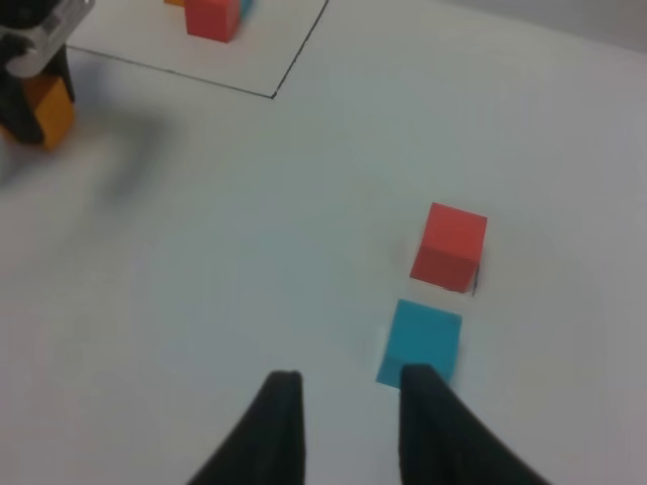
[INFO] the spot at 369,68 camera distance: 58 cm
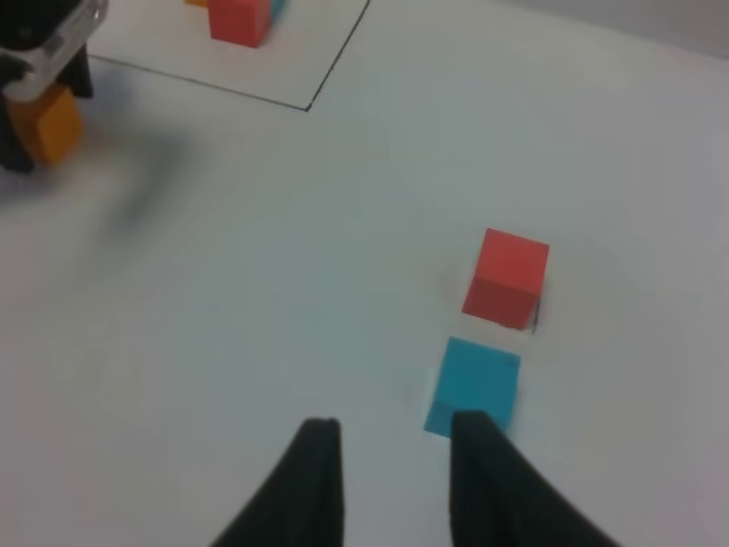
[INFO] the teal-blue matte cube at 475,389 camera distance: 36 cm
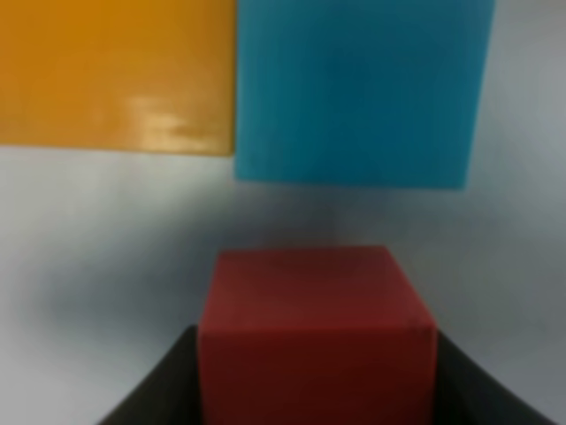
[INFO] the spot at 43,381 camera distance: 14 cm
